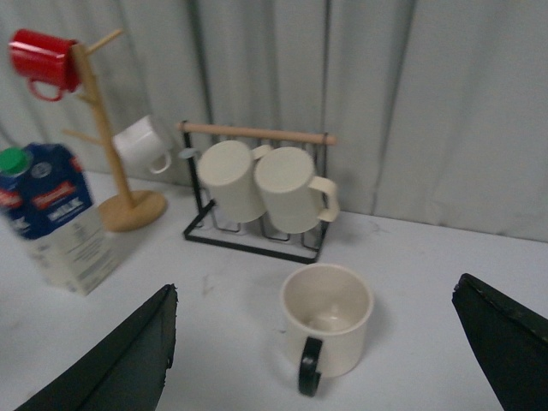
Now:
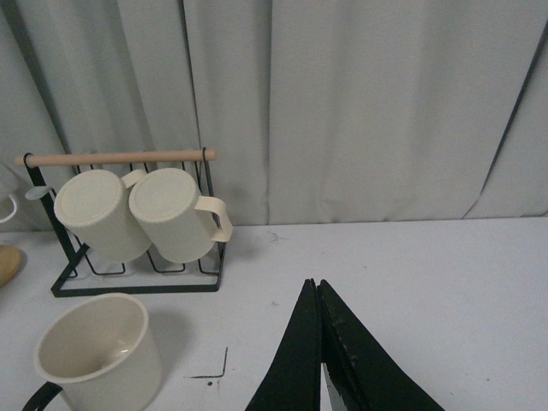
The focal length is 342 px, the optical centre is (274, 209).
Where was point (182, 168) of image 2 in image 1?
[303, 149]
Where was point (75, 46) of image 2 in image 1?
[234, 35]
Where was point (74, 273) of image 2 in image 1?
[200, 224]
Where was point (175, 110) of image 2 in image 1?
[305, 96]
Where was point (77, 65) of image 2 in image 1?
[232, 51]
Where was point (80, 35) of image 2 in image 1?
[240, 26]
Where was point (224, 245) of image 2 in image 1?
[327, 225]
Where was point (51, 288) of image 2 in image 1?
[183, 232]
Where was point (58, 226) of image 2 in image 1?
[195, 183]
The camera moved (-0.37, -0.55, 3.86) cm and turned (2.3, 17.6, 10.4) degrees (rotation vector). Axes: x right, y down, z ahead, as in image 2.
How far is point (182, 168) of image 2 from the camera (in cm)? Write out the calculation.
Same point in image 1: (303, 149)
Lens distortion: small
Without the rotation = (303, 149) rotated by (-2.3, -17.6, -10.4) degrees = (187, 167)
Disparity in x = 187 − 182 = 5 px, too small to triangulate
Depth ≈ 44.6 cm
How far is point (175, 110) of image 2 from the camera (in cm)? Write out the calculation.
Same point in image 1: (305, 96)
Lens distortion: small
Without the rotation = (305, 96) rotated by (-2.3, -17.6, -10.4) degrees = (179, 114)
Disparity in x = 179 − 175 = 4 px, too small to triangulate
Depth ≈ 43.5 cm
